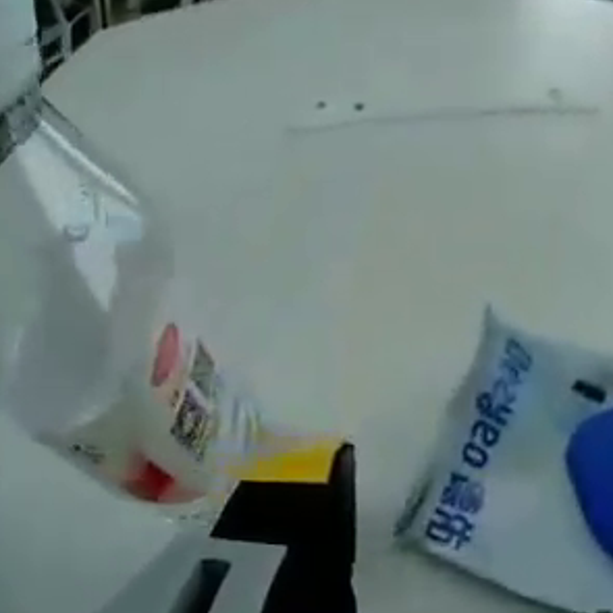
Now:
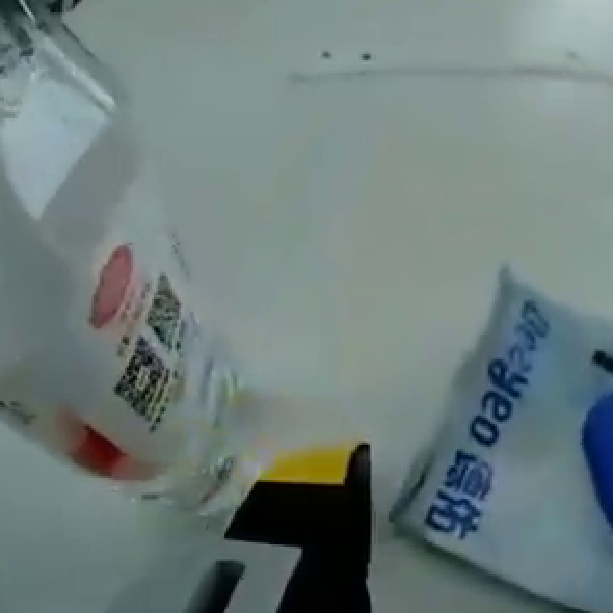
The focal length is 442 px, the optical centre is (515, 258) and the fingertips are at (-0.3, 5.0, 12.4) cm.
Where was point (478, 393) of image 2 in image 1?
[468, 423]
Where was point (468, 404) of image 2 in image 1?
[460, 432]
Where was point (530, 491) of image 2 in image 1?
[519, 506]
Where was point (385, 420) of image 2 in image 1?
[388, 448]
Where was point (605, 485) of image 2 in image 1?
[588, 499]
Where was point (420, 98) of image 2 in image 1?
[411, 145]
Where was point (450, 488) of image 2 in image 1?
[446, 505]
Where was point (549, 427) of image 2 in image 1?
[535, 449]
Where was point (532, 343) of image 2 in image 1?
[516, 377]
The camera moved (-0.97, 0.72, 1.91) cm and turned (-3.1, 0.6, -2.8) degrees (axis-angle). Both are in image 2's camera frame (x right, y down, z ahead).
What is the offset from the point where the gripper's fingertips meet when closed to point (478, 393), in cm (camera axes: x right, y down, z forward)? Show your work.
Match in image 1: (468, 423)
Lens distortion: too large to triangulate
Estimated depth ≈ 13.7 cm
Right of the camera ≈ -1.2 cm
Down from the camera ≈ 4.4 cm
Offset = (right, down, depth) - fingertips = (-1.2, 4.4, 13.7) - (-0.3, 5.0, 12.4) = (-0.9, -0.6, 1.3) cm
If I closed now, would that point be between the fingertips? maybe
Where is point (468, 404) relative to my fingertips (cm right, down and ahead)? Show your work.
Match in image 1: (460, 432)
Lens distortion: too large to triangulate
Estimated depth ≈ 13.4 cm
Right of the camera ≈ -1.5 cm
Down from the camera ≈ 4.6 cm
Offset = (right, down, depth) - fingertips = (-1.5, 4.6, 13.4) - (-0.3, 5.0, 12.4) = (-1.2, -0.4, 1.0) cm
If I closed now, would that point be between the fingertips? maybe
